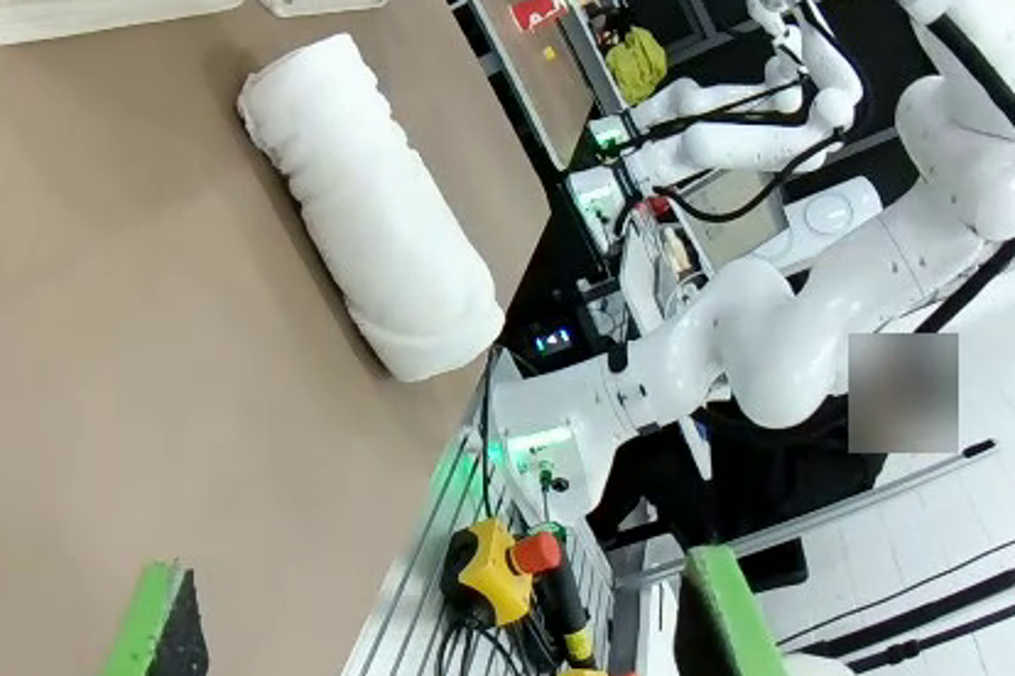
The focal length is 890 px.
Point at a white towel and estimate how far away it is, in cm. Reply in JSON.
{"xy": [376, 206], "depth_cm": 49.5}
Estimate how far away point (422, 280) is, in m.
0.50
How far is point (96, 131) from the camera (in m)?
0.38
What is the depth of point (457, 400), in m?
0.64
